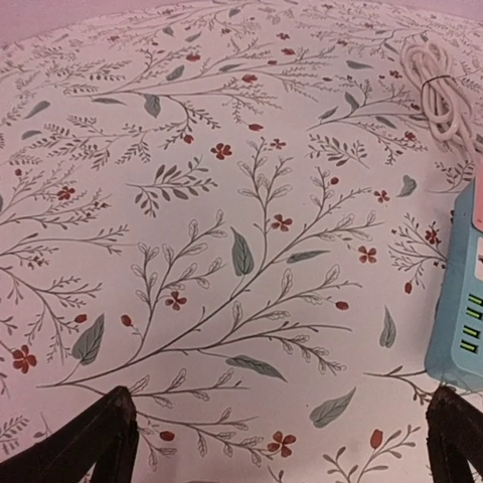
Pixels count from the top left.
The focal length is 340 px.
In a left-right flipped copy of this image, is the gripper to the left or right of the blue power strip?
Right.
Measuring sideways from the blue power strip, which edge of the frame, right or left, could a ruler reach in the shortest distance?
Right.
